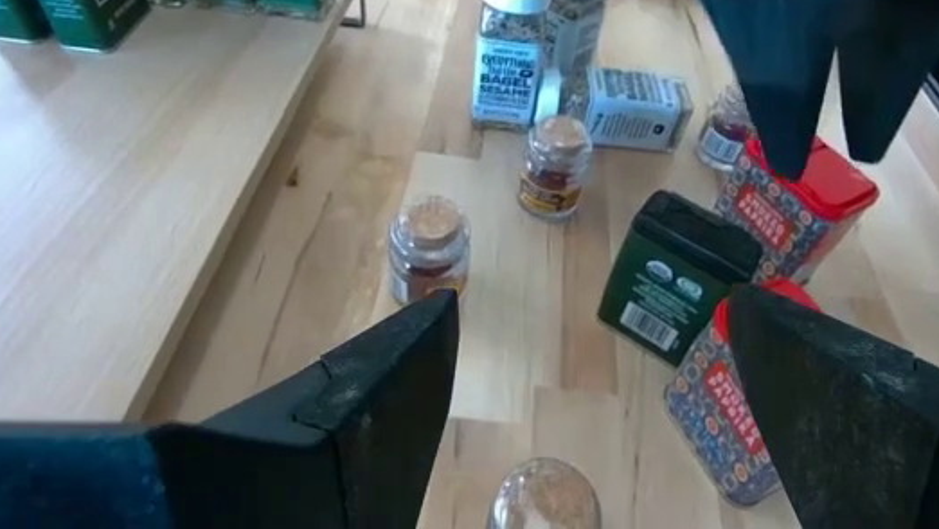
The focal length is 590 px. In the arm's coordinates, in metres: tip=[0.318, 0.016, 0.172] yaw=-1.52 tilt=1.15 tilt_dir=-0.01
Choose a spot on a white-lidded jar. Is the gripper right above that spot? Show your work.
White-lidded jar: at (508, 44)
Where the gripper would land: below the picture
Offset right in the picture ≈ -0.016 m
Offset up in the picture ≈ 0.274 m
Picture right, in the arm's axes = (cos(yaw), sin(yaw)) = (cos(-1.52), sin(-1.52)) = (0.051, -0.999)
Picture up, in the arm's axes = (-sin(yaw), cos(yaw)) = (0.999, 0.051)
Move = offset right × picture right + offset up × picture up = -0.016 × (0.051, -0.999) + 0.274 × (0.999, 0.051) = (0.273, 0.030) m
Goal = tip + move = (0.318, 0.016) + (0.273, 0.030) = (0.591, 0.046) m
Length of the move = √(0.273² + 0.030²) = 0.275 m
Lined up (within 0.02 m)? 0.275 ≥ 0.02, so no
